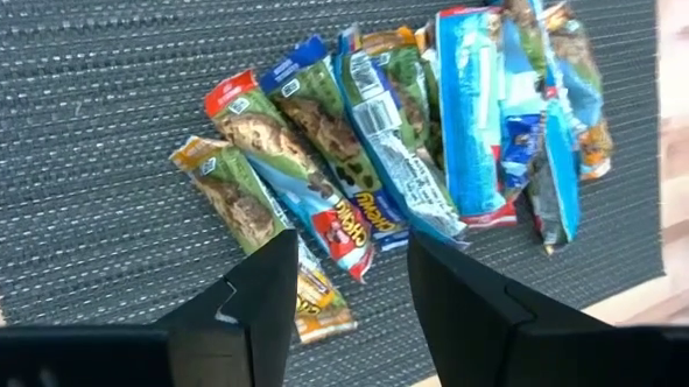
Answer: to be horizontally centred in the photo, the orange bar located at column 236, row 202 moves right.
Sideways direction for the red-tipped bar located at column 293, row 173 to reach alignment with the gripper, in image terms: right.
